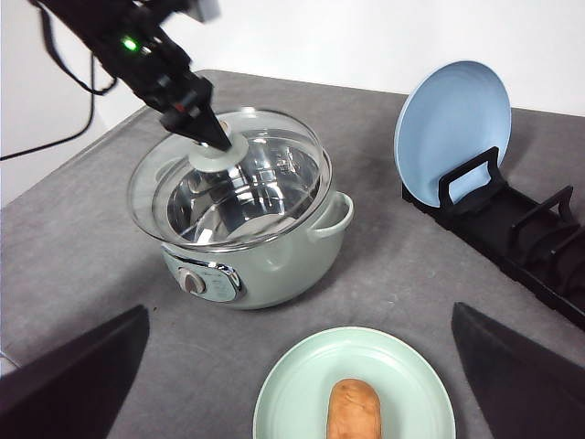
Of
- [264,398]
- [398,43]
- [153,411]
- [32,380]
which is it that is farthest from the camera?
[398,43]

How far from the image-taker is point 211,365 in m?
0.509

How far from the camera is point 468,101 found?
583 millimetres

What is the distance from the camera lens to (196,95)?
424 millimetres

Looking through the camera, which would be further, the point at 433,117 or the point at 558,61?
the point at 558,61

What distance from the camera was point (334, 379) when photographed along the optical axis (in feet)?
1.525

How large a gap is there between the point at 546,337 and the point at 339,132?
50.1cm

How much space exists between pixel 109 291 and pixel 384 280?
0.407m

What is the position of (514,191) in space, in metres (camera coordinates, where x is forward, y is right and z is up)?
(0.594, 0.305, 0.038)

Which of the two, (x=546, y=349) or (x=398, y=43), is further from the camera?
(x=398, y=43)

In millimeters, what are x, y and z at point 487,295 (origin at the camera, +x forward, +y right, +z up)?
(510, 230, -95)

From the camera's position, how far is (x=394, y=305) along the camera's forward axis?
524 millimetres

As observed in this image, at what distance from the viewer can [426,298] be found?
1.715ft

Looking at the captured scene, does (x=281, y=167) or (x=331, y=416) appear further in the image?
(x=281, y=167)

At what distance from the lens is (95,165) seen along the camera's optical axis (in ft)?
2.894

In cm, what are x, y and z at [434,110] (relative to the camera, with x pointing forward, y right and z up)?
(56.5, 18.3, 14.7)

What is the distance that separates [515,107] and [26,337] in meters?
0.885

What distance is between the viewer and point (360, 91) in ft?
2.980

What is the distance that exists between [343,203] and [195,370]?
0.275 m

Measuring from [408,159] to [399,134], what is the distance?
0.142 feet

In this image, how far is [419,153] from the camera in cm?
57.8

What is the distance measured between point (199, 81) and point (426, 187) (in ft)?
1.128

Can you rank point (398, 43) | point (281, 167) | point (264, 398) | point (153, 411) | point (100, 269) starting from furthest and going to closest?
point (398, 43)
point (100, 269)
point (281, 167)
point (153, 411)
point (264, 398)
